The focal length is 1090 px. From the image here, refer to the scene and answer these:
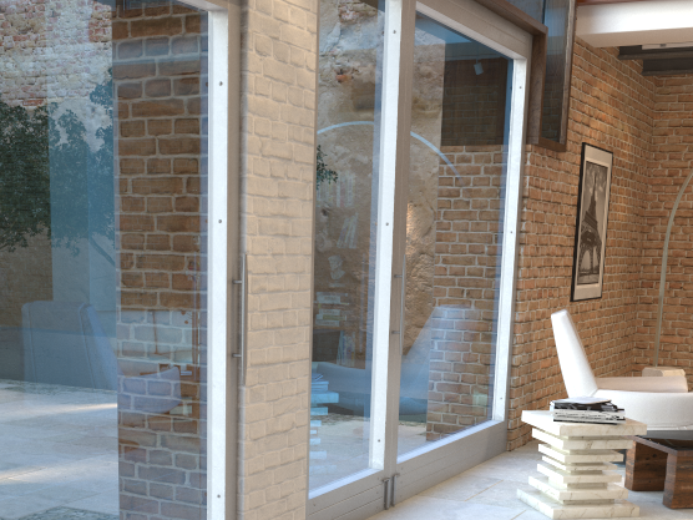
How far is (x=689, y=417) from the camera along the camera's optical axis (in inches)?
266

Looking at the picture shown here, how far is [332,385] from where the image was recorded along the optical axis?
17.1 ft

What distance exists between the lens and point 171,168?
4021mm

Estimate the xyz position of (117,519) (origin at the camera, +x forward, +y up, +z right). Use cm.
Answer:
(373, -90, -81)

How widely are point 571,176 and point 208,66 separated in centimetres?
469

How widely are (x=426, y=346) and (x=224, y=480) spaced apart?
2.26 meters

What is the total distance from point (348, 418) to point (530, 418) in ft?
3.74

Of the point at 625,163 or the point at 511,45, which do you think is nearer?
the point at 511,45

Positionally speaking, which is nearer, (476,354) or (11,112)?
(11,112)

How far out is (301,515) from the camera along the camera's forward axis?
15.6 feet

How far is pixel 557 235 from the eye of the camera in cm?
817

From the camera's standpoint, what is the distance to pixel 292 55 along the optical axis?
459cm

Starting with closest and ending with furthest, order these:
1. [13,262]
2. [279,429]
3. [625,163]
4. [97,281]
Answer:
[13,262], [97,281], [279,429], [625,163]

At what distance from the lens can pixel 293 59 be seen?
460 centimetres

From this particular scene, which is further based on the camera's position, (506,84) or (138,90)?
(506,84)

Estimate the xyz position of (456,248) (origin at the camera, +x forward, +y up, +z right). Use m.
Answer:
(6.62, 0.06, 0.65)

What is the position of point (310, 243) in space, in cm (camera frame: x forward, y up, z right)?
(477, 6, -15)

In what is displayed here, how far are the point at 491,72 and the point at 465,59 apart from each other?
1.48 feet

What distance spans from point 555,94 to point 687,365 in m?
3.99

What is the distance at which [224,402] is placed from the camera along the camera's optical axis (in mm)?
4250

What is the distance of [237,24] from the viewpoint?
14.1 feet

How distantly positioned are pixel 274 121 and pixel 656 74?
6501mm

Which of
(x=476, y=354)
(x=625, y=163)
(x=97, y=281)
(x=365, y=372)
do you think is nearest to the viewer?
(x=97, y=281)
